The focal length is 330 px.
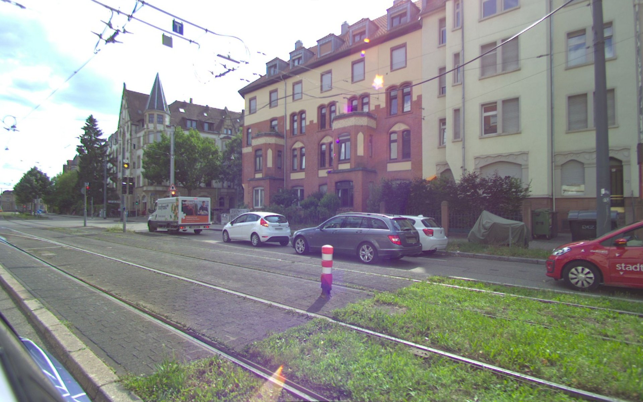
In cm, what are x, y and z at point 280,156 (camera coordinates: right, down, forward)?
(-362, -419, 3317)

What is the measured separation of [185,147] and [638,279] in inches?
1830

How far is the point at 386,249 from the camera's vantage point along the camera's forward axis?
918 cm

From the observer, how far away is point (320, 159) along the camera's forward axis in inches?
1206

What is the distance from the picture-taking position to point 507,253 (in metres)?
11.5

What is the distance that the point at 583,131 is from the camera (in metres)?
17.7

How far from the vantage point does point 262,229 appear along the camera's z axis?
13627mm

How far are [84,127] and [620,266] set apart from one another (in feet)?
272

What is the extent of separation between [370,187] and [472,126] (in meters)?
7.09

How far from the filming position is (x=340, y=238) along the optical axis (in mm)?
10239

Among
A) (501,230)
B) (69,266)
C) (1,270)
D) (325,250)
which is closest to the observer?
(1,270)

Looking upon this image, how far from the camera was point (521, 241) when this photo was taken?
40.2 feet

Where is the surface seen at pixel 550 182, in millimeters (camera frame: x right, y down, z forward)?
(12655, -911, 18067)

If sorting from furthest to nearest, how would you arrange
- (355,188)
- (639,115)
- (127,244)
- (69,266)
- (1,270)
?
(355,188)
(639,115)
(127,244)
(69,266)
(1,270)

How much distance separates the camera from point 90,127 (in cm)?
6896

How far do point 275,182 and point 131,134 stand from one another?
148 feet

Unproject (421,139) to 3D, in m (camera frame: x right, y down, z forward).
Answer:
(7.51, -4.18, 23.86)

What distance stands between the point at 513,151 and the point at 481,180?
4417mm

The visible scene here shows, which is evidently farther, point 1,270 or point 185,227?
point 185,227

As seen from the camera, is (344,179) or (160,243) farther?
(344,179)

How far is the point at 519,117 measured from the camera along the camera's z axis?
18528 mm

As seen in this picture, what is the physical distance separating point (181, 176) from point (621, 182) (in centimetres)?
4654

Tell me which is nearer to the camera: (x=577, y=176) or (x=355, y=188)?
(x=577, y=176)
